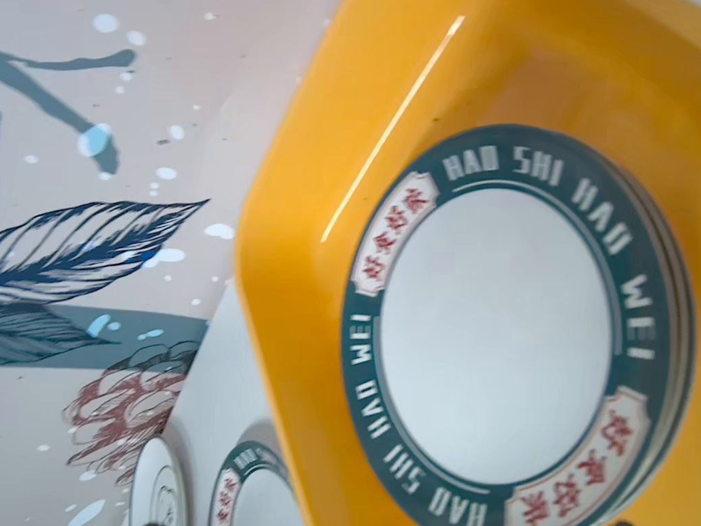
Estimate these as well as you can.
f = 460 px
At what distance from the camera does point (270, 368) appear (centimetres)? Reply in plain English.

From the viewpoint of this photo, point (270, 368) is 28.6 centimeters away.

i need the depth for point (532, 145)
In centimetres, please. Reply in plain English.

Point (532, 145) is at a depth of 19.6 centimeters.

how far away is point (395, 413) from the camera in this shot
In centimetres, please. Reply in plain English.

The picture puts point (395, 413) at a depth of 24.9 centimeters.

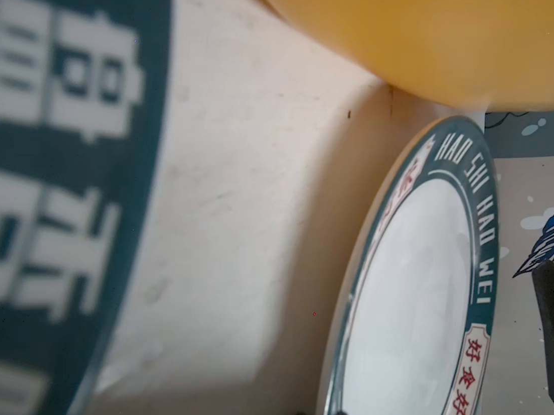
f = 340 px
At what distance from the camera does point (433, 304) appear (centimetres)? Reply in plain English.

From the viewpoint of this photo, point (433, 304) is 15.4 centimeters away.

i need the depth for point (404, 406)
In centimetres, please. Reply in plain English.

Point (404, 406) is at a depth of 13.8 centimeters.

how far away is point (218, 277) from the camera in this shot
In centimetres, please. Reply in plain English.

The picture puts point (218, 277) at a depth of 6.9 centimeters.

